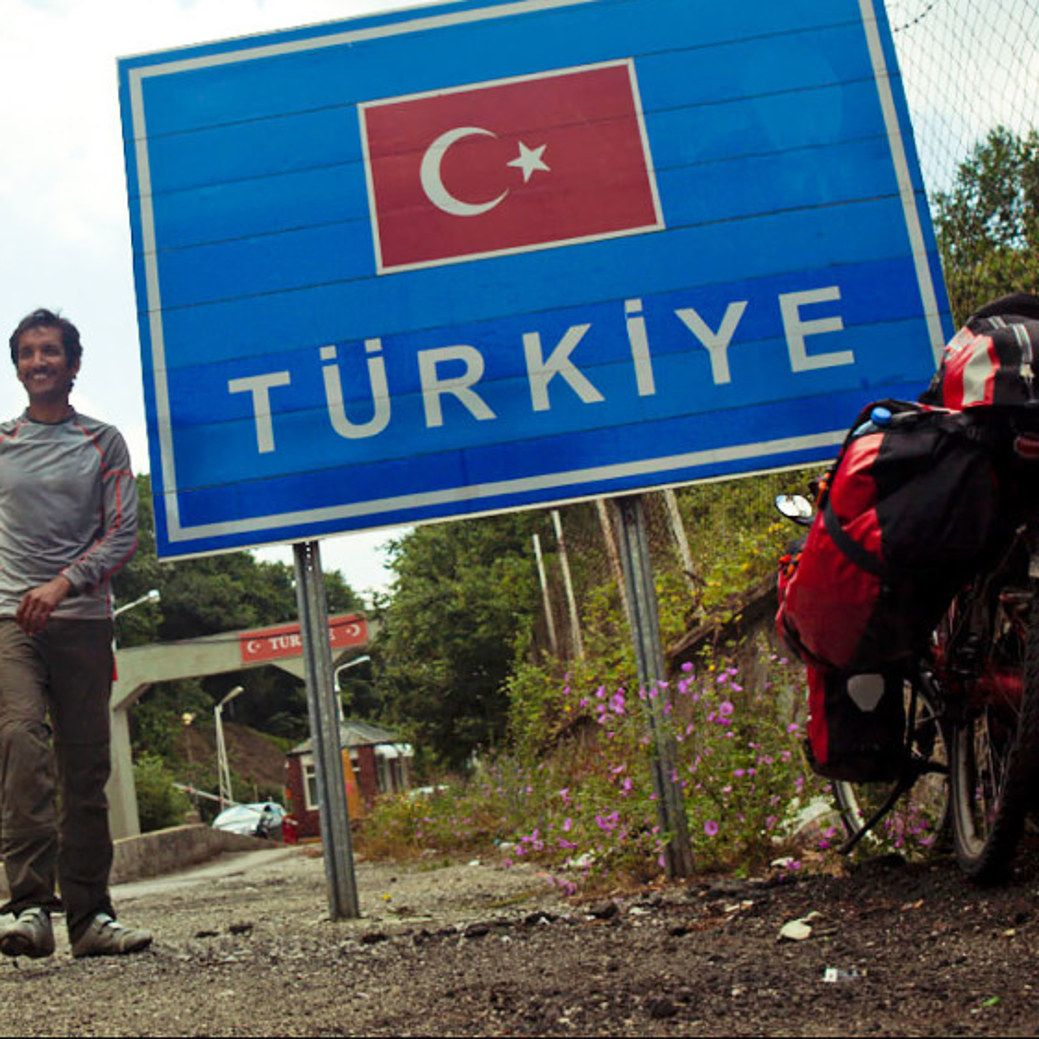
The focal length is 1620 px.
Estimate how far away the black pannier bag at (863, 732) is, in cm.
416.8
